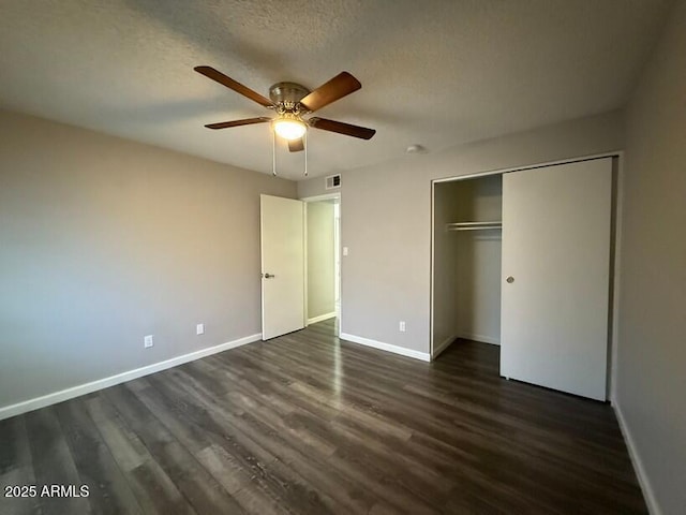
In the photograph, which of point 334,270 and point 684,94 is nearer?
point 684,94

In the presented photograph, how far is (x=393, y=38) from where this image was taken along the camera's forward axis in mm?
1416

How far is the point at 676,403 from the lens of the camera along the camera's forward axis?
1.16 metres

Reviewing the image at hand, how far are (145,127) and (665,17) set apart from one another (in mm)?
3494

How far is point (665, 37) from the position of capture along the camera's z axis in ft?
4.36

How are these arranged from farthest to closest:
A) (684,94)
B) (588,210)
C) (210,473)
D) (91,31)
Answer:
(588,210) > (210,473) > (91,31) > (684,94)

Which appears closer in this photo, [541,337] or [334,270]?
[541,337]

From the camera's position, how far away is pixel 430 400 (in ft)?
7.90

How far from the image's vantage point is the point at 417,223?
128 inches

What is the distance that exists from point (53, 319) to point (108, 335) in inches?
17.2

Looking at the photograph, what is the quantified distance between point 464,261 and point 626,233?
6.40 feet

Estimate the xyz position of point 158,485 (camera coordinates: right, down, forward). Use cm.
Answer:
(-106, 131, 157)

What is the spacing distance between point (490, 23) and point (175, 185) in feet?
10.4

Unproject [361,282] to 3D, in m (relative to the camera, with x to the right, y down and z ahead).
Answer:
(0.26, 0.35, 3.78)

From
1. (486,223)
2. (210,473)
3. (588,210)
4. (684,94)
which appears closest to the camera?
(684,94)

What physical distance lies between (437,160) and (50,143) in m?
3.66

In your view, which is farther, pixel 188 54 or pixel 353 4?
pixel 188 54

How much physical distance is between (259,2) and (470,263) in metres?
3.68

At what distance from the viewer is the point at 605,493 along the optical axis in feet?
4.92

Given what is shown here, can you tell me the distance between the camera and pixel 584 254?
2340mm

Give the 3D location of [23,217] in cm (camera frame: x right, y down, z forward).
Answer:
(-262, -33, 223)

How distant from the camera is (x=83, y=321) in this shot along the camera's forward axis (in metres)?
2.53

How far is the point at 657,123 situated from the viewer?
4.82 ft
